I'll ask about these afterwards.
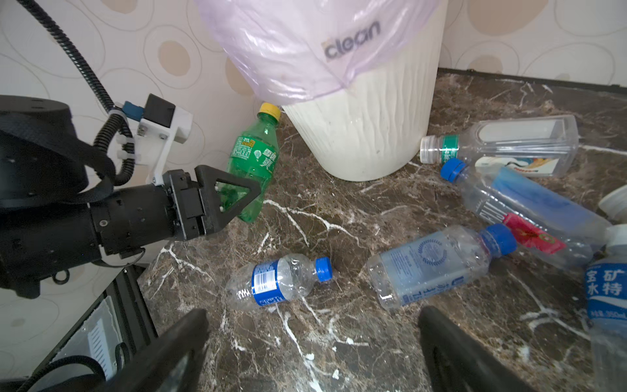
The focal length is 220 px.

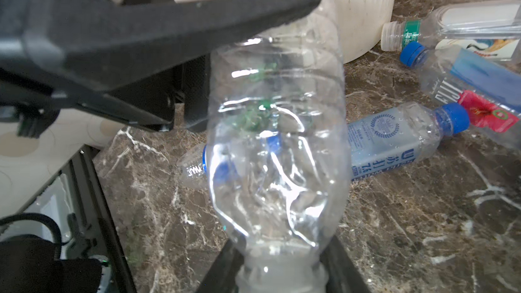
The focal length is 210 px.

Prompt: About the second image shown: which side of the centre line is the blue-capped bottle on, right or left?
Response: right

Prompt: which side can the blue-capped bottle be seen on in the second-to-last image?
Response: right

